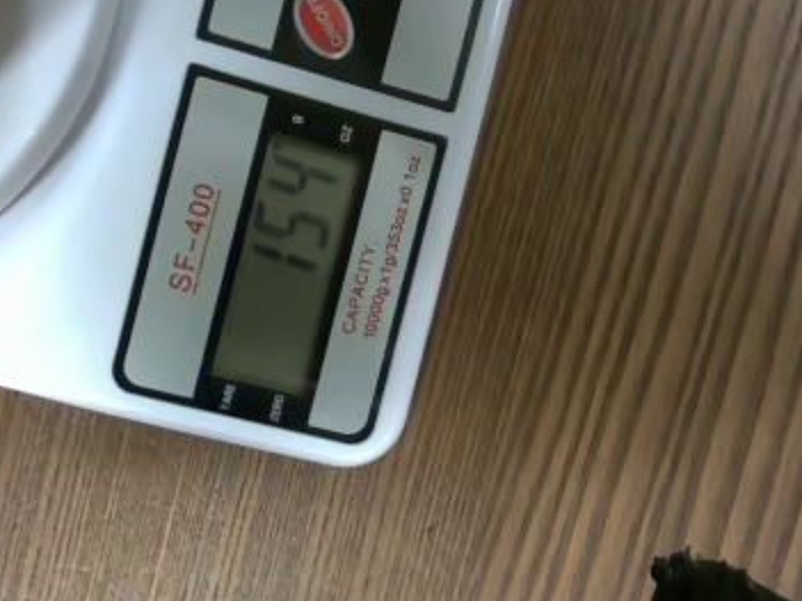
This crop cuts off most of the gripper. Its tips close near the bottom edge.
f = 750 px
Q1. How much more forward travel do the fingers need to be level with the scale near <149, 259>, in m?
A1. Something like 0.071 meters.

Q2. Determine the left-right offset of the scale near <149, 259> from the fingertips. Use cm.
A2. Around 3.7 centimeters to the left.

